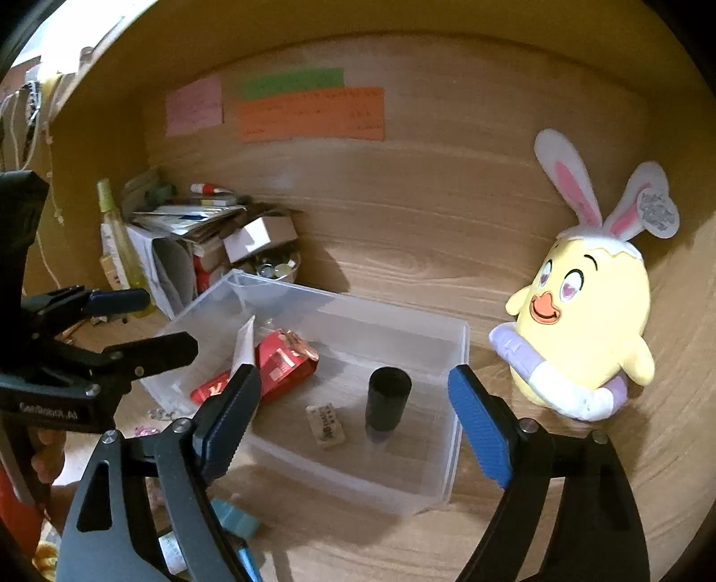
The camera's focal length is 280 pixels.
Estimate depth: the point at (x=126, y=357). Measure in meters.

About 0.090 meters from the camera.

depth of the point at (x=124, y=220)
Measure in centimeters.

Its depth is about 30.8 centimeters.

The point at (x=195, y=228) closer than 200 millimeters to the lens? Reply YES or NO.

NO

